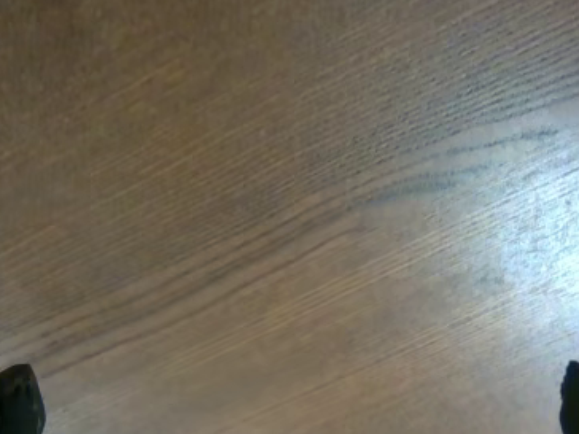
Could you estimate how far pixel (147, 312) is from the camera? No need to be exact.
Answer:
Depth: 10 inches.
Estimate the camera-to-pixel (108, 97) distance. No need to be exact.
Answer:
Approximately 8 inches.
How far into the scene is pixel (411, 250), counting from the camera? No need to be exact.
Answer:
Its depth is about 10 inches.
